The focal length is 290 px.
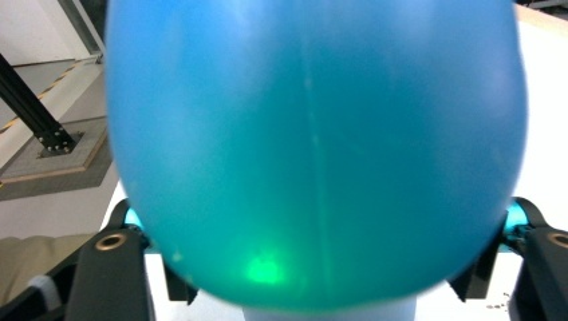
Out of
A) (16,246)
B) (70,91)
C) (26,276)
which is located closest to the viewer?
(26,276)

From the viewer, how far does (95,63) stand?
2.509 m

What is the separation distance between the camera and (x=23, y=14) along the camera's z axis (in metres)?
2.433

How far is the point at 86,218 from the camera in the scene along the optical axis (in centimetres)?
115.4

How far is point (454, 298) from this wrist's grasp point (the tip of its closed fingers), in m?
0.112

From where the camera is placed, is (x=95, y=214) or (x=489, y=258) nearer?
(x=489, y=258)

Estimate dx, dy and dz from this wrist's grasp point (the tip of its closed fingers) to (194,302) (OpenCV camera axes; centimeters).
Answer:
(-6.1, 7.7, 5.7)

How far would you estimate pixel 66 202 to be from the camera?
1.239 m

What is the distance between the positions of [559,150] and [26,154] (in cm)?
203.1

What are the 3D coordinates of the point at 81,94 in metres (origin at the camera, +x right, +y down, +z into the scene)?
(-1.451, -0.471, 2.069)

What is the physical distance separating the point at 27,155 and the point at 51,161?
0.646 ft

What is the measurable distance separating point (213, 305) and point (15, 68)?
11.999 ft

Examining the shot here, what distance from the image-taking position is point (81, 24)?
99.05 inches

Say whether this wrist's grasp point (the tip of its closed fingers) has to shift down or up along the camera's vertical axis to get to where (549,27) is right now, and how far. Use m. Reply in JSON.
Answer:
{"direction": "up", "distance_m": 0.180}

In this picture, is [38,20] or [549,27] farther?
[38,20]

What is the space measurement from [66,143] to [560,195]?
1868 millimetres

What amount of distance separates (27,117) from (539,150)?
71.03 inches

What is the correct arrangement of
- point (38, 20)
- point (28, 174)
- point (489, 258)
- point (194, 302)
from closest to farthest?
point (489, 258) < point (194, 302) < point (28, 174) < point (38, 20)

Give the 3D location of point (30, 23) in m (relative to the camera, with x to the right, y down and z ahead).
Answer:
(-2.171, -1.172, 2.482)

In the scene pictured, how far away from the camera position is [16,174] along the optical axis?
139.8 cm

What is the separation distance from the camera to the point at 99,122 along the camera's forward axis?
1676 millimetres

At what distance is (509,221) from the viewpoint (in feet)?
0.280

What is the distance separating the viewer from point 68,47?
259.1 centimetres

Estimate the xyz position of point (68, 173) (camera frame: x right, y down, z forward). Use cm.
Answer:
(-103.1, 6.4, 138.8)

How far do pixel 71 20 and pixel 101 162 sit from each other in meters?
1.810

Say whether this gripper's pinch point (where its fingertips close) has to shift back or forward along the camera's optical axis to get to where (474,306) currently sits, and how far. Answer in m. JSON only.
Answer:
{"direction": "forward", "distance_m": 0.036}

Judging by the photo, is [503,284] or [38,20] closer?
[503,284]
